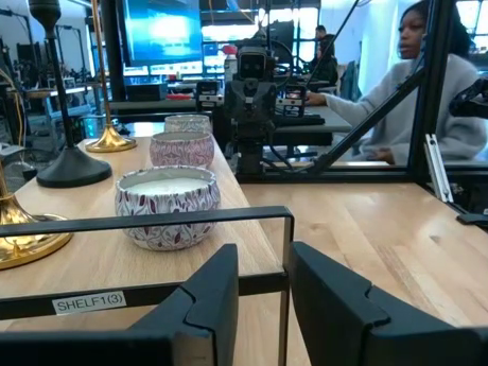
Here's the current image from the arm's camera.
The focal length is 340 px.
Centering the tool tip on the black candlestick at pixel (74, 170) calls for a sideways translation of 15.0 cm left.
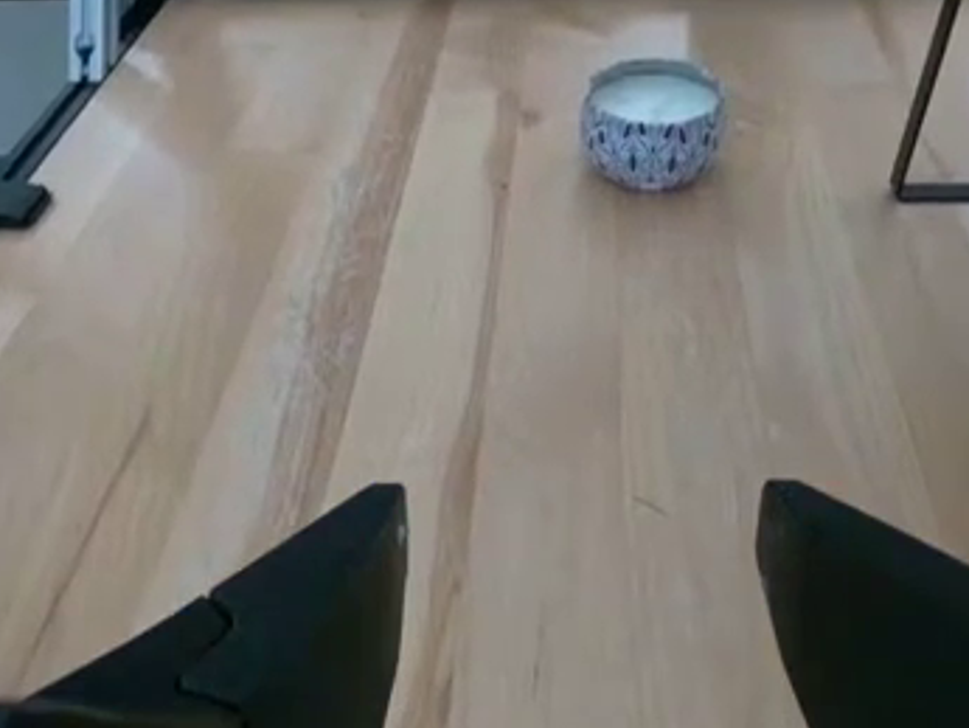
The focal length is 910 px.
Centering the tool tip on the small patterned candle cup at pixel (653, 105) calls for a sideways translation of 5.8 cm right.
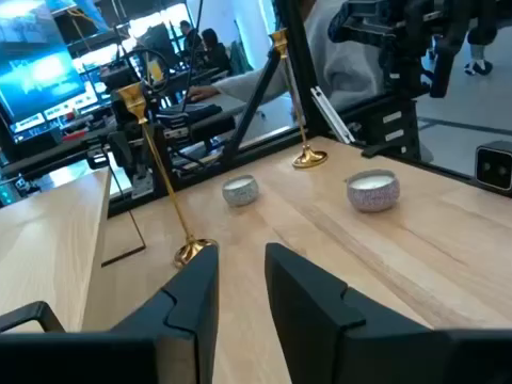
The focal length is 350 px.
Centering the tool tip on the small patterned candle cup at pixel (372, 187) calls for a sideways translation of 19.3 cm right.
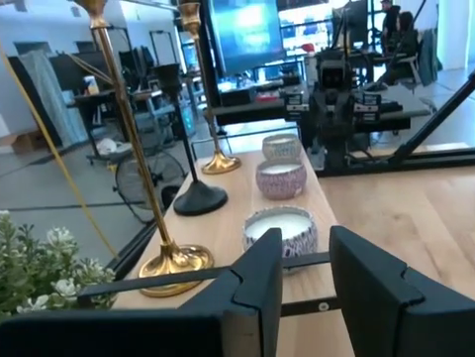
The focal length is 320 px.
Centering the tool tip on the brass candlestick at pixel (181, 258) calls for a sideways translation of 8.9 cm left.
